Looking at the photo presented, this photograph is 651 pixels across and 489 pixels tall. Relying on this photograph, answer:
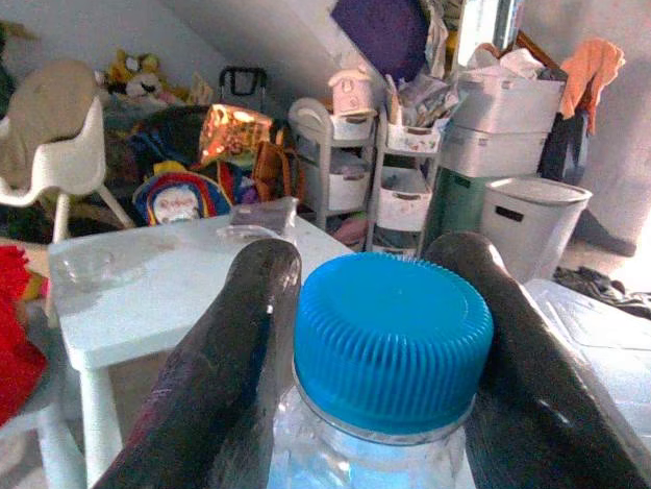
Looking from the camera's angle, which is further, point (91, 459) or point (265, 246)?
point (91, 459)

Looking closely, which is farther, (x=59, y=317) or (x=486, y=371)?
(x=59, y=317)

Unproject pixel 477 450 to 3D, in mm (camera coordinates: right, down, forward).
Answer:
(27, 37, 77)

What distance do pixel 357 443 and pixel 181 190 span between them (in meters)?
1.38

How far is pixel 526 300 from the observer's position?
0.248ft

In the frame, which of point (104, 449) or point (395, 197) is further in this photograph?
point (395, 197)

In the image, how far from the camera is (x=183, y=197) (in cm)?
134.7

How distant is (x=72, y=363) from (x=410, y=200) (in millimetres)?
1079

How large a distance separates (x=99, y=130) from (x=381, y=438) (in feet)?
4.82

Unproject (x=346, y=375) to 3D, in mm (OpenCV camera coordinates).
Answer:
(3, 19, 61)

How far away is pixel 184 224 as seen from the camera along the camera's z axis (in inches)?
47.26

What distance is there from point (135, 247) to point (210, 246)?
0.18 meters

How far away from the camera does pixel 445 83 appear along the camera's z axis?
1386 millimetres

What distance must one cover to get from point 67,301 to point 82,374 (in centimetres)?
17.0

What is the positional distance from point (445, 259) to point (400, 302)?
0.03 metres

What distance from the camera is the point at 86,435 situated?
0.81m

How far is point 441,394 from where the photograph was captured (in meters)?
0.06

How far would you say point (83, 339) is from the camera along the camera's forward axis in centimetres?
75.3

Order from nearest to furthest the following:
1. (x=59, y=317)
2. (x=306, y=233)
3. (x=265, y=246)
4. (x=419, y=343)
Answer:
(x=419, y=343), (x=265, y=246), (x=59, y=317), (x=306, y=233)

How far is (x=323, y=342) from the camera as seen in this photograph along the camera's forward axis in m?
0.06

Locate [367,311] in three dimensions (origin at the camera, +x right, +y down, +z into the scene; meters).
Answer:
(0.006, 0.010, 0.065)

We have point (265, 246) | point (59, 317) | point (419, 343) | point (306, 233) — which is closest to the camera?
point (419, 343)

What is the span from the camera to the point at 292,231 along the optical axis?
1147mm
